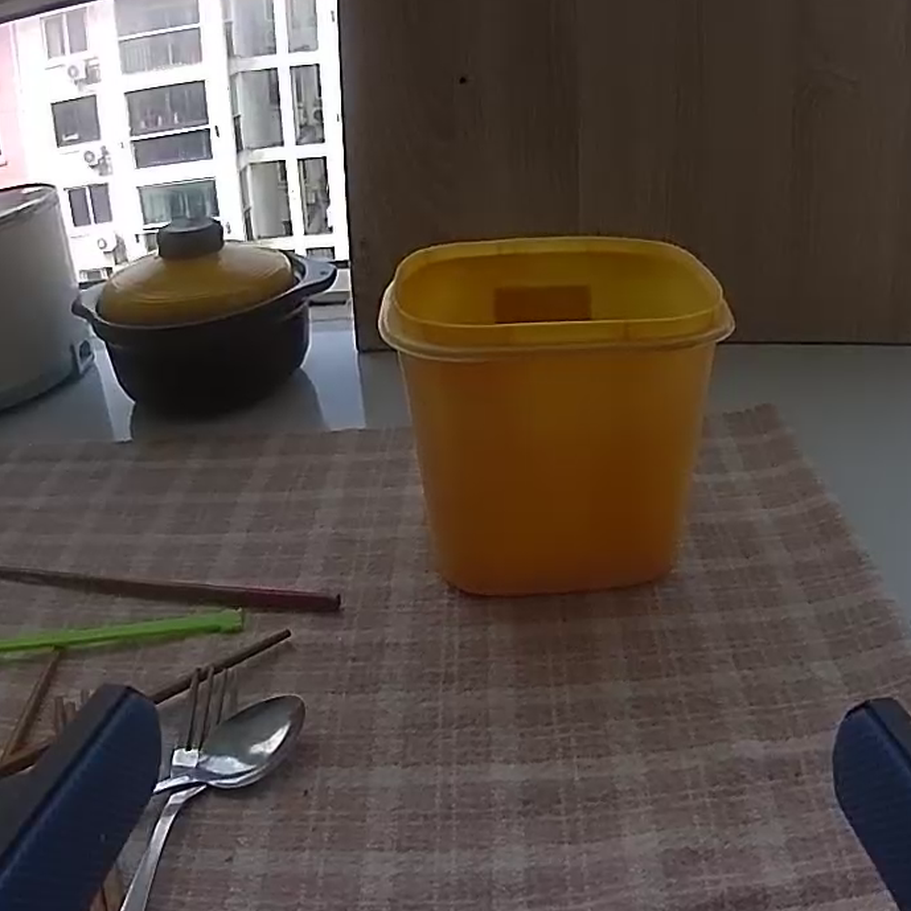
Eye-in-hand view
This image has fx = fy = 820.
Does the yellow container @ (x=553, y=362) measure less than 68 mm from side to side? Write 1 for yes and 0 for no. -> 0
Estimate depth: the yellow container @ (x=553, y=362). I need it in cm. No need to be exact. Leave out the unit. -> 31
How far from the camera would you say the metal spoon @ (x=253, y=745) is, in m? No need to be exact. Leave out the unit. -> 0.30
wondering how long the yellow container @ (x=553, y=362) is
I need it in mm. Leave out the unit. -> 174
